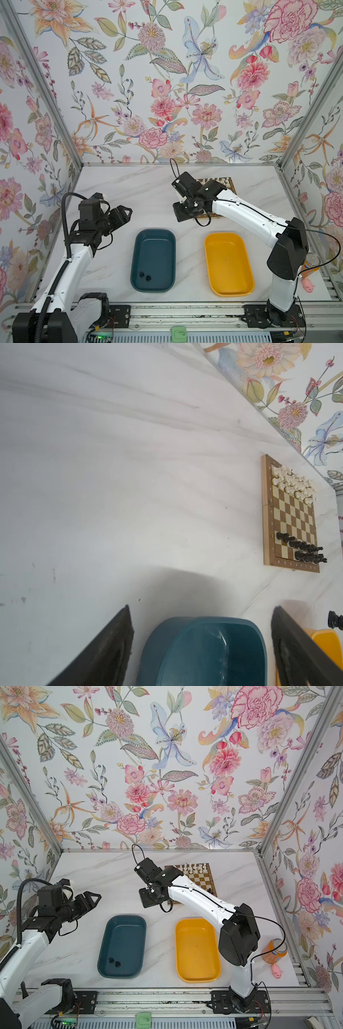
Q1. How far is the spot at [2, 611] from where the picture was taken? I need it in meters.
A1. ~0.187 m.

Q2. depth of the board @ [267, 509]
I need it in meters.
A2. ~0.390 m.

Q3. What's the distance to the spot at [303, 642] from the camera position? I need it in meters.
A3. ~0.064 m.

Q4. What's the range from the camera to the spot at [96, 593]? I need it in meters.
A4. ~0.222 m.

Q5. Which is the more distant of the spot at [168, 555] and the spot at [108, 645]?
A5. The spot at [168, 555].

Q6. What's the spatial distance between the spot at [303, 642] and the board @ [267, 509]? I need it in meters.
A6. ~0.368 m.

